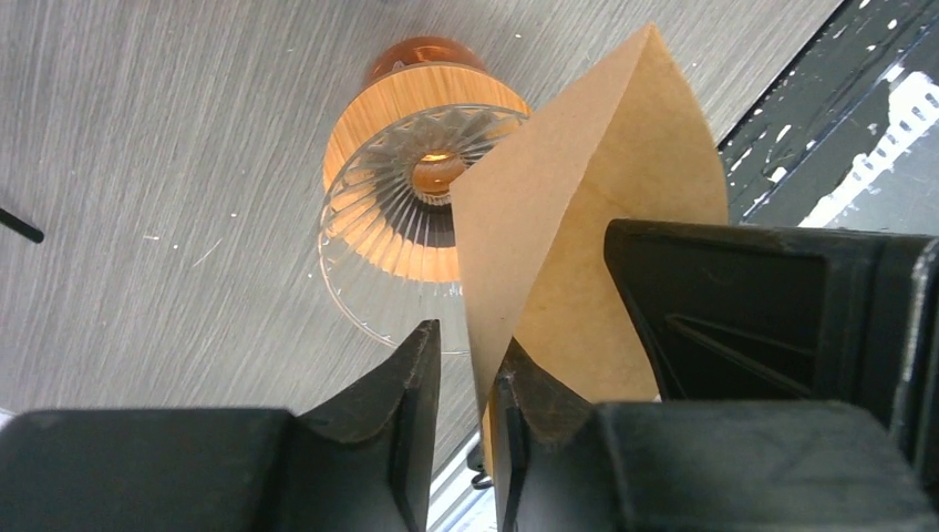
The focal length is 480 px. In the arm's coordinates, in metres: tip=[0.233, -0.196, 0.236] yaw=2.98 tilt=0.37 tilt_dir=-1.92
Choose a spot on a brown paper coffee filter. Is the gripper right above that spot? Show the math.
Brown paper coffee filter: pixel (608, 160)
Where the gripper would land: (451, 220)
Offset right in the image ≈ 0.039 m
Offset up in the image ≈ 0.051 m
Image right, in the arm's axes = (cos(yaw), sin(yaw)) = (cos(2.98), sin(2.98)) = (-0.987, 0.161)
Image up, in the arm's axes = (-sin(yaw), cos(yaw)) = (-0.161, -0.987)
Move = offset right × image right + offset up × image up = 0.039 × (-0.987, 0.161) + 0.051 × (-0.161, -0.987) = (-0.047, -0.044) m
Goal = tip + move = (0.233, -0.196) + (-0.047, -0.044) = (0.186, -0.240) m
Length of the move = √((-0.047)² + (-0.044)²) = 0.064 m
Lined up (within 0.02 m)? 0.064 ≥ 0.02, so no
